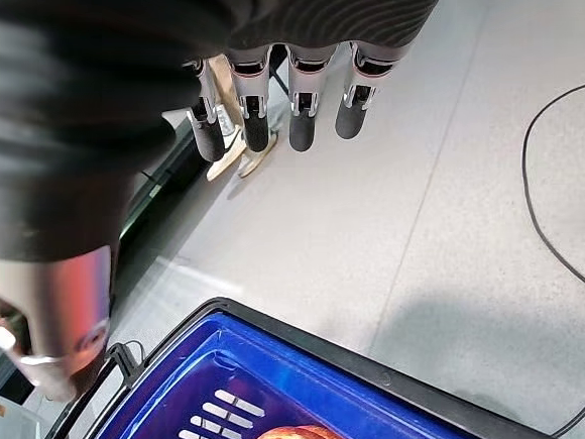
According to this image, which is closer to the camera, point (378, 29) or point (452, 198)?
point (378, 29)

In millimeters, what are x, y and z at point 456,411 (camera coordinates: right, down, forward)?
(66, 77, 128)

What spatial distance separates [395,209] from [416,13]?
0.62 metres

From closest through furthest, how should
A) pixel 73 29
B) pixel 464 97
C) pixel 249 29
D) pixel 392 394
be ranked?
pixel 73 29 → pixel 249 29 → pixel 392 394 → pixel 464 97

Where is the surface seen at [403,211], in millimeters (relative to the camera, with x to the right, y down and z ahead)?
(224, -16, 654)

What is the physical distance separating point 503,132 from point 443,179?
0.14 meters

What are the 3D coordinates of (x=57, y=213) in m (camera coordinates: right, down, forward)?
(-0.035, -0.001, 0.047)

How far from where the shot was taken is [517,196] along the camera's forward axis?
54.9 cm

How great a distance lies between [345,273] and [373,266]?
0.197 ft

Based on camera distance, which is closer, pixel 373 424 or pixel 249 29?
pixel 249 29

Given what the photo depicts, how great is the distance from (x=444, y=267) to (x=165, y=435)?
0.47 metres

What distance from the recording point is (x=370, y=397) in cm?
15.2

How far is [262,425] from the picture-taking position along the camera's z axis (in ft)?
1.04

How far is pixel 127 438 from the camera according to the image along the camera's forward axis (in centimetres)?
26.0

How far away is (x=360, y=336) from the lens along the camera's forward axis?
546 mm

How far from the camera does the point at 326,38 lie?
0.09m

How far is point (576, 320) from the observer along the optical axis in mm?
409

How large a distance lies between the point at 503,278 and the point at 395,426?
437 millimetres

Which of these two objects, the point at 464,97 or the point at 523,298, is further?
the point at 464,97

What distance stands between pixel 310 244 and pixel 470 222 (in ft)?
1.10

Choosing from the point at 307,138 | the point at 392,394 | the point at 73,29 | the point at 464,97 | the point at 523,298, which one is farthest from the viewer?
the point at 464,97

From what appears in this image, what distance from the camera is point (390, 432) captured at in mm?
140

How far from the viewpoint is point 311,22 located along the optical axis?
0.258 feet
